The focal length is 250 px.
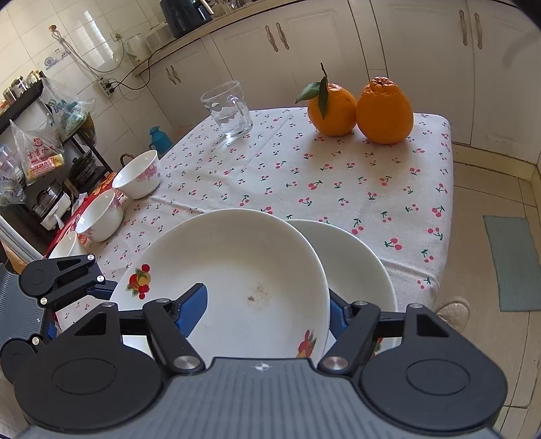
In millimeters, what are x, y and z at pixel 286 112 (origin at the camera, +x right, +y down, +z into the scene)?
(47, -234, 450)

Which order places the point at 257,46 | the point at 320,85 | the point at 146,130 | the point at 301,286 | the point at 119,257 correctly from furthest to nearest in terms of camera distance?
the point at 146,130 > the point at 257,46 > the point at 119,257 > the point at 320,85 > the point at 301,286

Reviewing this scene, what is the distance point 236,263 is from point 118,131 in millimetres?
1866

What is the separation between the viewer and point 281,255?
155mm

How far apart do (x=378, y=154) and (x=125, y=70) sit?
1926 mm

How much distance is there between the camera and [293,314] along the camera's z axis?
13.6cm

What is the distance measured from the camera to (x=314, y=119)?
33.3cm

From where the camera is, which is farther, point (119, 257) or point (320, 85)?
point (119, 257)

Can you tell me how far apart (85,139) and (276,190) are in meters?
1.382

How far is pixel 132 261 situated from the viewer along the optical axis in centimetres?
33.6

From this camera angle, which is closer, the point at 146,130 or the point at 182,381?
the point at 182,381

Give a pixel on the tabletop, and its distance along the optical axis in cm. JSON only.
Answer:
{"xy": [372, 176], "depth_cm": 27.0}

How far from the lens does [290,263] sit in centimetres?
14.8

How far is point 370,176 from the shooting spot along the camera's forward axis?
0.271m

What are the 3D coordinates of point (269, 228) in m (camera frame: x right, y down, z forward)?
(0.005, -0.003, 0.161)

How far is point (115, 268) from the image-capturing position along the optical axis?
33.9 centimetres

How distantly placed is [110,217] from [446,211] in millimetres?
484

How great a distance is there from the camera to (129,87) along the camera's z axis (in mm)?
1451
